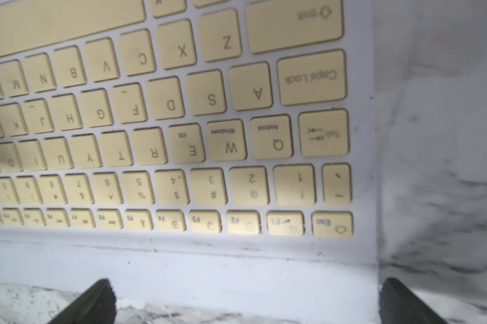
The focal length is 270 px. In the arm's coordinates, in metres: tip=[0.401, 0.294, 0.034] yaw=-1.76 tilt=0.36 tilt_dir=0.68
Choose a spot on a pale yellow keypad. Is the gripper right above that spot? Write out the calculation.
Pale yellow keypad: pixel (174, 34)
Spot straight below the gripper: (260, 270)
Gap right in the image ~ -0.033 m
Gap up in the image ~ 0.086 m
Image right, in the arm's axes = (cos(yaw), sin(yaw)) = (cos(-1.76), sin(-1.76)) = (-0.188, -0.982)
Image up, in the arm's axes = (-sin(yaw), cos(yaw)) = (0.982, -0.188)
Move = gap right * image right + gap up * image up = -0.033 * (-0.188, -0.982) + 0.086 * (0.982, -0.188) = (0.091, 0.016) m
Goal = tip + move = (0.401, 0.294) + (0.091, 0.016) = (0.492, 0.310) m
Distance to move = sqrt(0.091**2 + 0.016**2) = 0.092 m
Lined up (within 0.02 m)? 0.092 >= 0.02, so no
